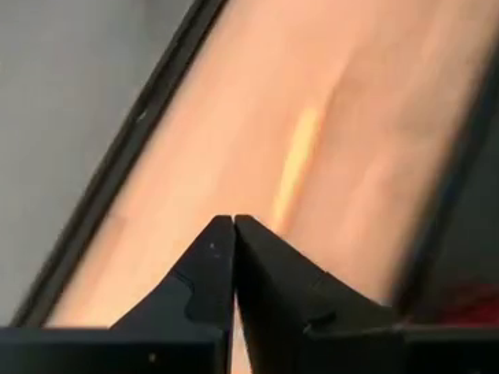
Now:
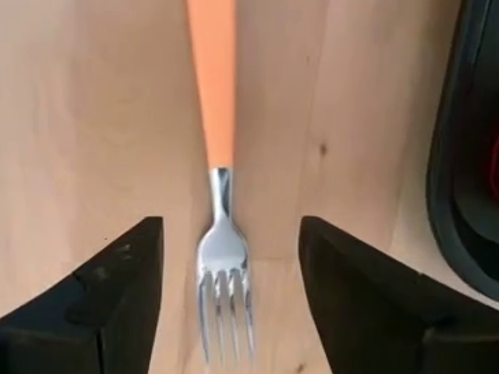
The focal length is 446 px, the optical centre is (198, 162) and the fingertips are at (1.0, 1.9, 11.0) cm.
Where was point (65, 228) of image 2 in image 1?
[179, 227]
